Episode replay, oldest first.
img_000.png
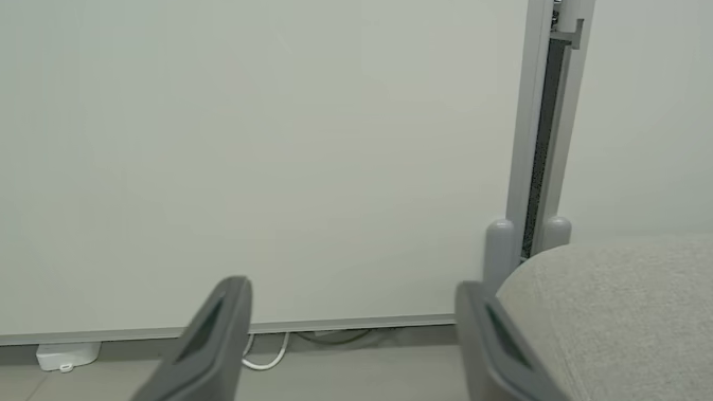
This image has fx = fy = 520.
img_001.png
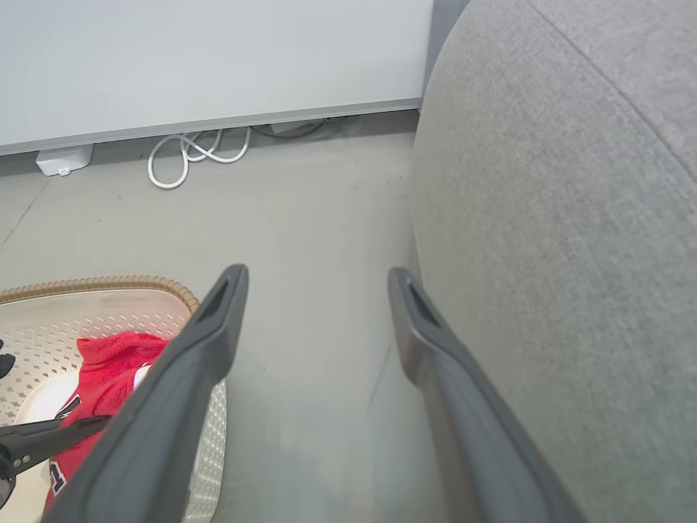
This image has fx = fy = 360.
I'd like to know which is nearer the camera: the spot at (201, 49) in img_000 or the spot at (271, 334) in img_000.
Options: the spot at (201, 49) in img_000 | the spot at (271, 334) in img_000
the spot at (201, 49) in img_000

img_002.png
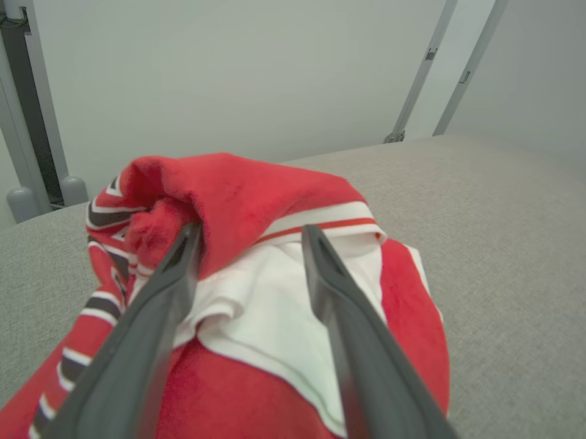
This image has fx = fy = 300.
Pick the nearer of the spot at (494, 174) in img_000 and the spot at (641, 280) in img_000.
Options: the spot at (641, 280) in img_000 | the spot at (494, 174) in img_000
the spot at (641, 280) in img_000

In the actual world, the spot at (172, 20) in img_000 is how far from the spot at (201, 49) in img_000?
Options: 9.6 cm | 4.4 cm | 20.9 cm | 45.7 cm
4.4 cm

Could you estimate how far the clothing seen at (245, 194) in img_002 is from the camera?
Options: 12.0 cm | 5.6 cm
12.0 cm

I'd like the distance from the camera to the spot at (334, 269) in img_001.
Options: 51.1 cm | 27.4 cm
51.1 cm

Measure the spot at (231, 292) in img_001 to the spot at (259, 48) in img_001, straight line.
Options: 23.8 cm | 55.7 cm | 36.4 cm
55.7 cm

